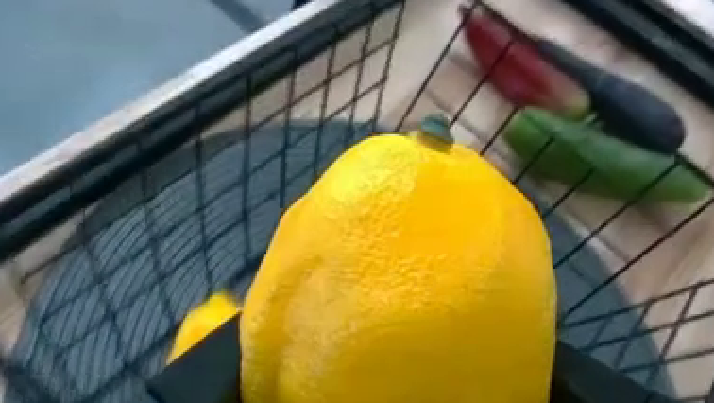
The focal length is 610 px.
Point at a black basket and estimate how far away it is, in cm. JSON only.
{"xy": [178, 201], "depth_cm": 35.0}
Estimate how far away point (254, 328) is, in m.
0.081
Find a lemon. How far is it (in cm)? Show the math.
Pixel: (395, 326)
Opposite edges: (242, 344), (554, 344)
Size in pixels = 554 − 242 = 312 px
Actual size ≈ 4.0 cm
Distance from the camera = focal length × actual size ÷ size in pixels = 610 × 4.0 ÷ 312 = 7.8 cm
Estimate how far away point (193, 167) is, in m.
0.365
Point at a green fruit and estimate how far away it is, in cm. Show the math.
Pixel: (580, 152)
Opposite edges: (596, 194), (614, 138)
Size in pixels = √((614 − 596)² + (194 − 138)²) = 59 px
Actual size ≈ 4.0 cm
Distance from the camera = focal length × actual size ÷ size in pixels = 610 × 4.0 ÷ 59 = 41.4 cm
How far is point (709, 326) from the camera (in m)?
0.411
